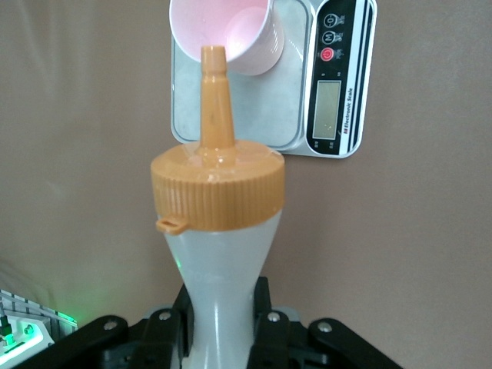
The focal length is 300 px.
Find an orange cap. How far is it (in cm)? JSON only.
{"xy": [219, 182], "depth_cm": 9.3}
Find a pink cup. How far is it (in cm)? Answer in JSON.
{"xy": [244, 26], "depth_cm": 27.5}
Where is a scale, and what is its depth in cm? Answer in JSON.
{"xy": [303, 108], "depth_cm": 27.7}
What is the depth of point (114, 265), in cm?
44.8
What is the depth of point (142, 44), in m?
0.370
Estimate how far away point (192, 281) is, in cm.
11.5
